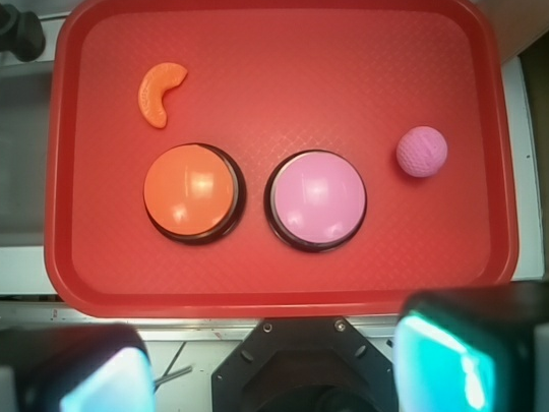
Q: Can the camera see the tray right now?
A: yes
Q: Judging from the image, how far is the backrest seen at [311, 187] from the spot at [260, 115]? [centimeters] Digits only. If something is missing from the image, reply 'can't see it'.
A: can't see it
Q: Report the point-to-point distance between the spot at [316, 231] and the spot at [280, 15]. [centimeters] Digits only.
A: 21.2
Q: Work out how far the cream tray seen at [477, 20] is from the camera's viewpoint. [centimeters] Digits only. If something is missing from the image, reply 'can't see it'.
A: can't see it
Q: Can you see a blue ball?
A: no
